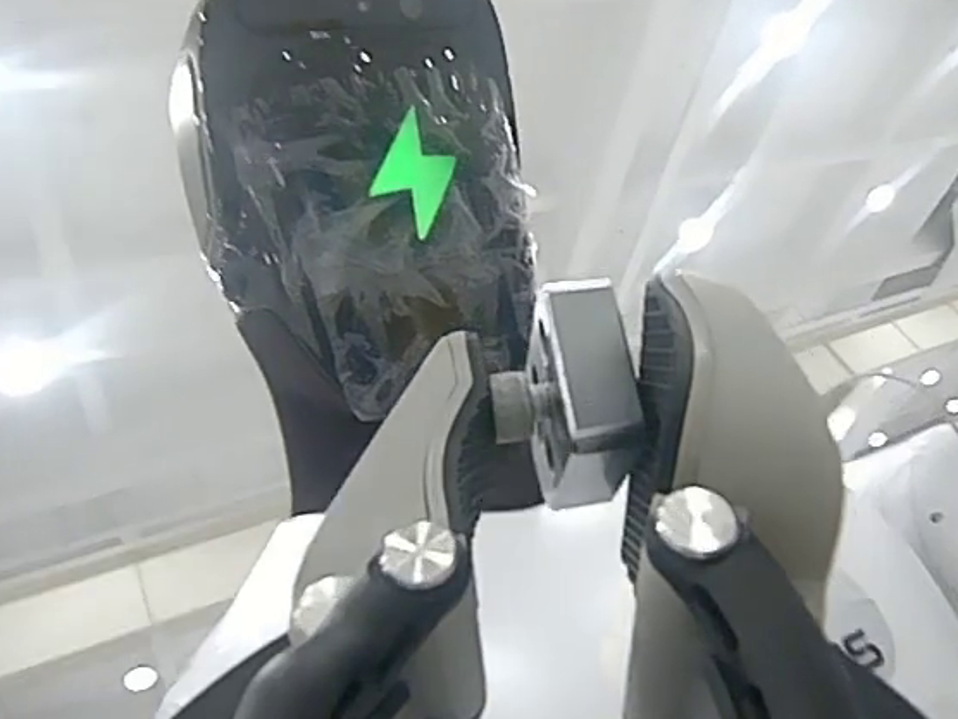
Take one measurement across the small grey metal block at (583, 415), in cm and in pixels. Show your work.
Physical size ≈ 3.3 cm
Opposite edges: (565, 282), (596, 502)
Size in the image = √((596 − 565)² + (502 − 282)²) = 222 px
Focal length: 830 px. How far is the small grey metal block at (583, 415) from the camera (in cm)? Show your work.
Distance from the camera = focal length × physical size ÷ size in the image = 830 × 3.3 ÷ 222 = 12.3 cm
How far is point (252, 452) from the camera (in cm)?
524.5
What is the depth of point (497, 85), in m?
0.391
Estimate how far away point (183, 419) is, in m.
4.849
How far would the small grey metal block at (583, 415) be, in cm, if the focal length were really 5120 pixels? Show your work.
Distance from the camera = focal length × physical size ÷ size in the image = 5120 × 3.3 ÷ 222 = 76.1 cm
